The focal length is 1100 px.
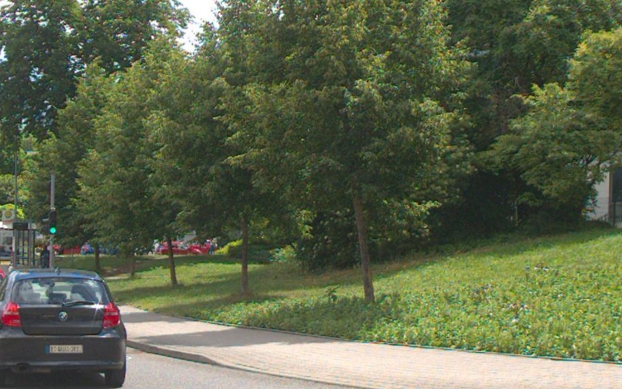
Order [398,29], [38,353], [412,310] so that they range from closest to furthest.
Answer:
[38,353]
[412,310]
[398,29]

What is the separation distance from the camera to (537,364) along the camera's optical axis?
588 inches

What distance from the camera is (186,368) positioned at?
16.6 metres

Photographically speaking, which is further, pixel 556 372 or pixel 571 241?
pixel 571 241

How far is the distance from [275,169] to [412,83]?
792cm

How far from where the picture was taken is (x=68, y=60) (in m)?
66.1

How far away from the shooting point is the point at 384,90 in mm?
22708

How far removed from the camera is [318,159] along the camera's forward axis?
23080mm

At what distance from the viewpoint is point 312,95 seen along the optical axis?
22.7 m

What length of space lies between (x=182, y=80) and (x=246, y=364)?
17.0 m

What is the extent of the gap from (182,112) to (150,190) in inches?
273

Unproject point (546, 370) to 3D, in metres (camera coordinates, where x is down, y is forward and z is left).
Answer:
(2.15, 14.33, -3.00)

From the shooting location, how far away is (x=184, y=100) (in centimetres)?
3192

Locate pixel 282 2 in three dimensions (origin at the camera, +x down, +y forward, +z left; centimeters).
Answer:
(-384, 2332, 60)

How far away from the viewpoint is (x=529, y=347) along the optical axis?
16491 millimetres

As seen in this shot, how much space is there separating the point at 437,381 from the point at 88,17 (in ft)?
181

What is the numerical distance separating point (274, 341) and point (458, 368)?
19.7 feet

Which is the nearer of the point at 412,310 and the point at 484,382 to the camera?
the point at 484,382

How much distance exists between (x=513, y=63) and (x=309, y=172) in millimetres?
16231

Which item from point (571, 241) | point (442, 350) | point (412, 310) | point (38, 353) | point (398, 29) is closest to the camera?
point (38, 353)

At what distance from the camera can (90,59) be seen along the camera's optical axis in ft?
212

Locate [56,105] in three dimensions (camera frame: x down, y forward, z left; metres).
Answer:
(-5.22, 66.99, 15.65)

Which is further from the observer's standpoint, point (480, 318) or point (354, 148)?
point (354, 148)
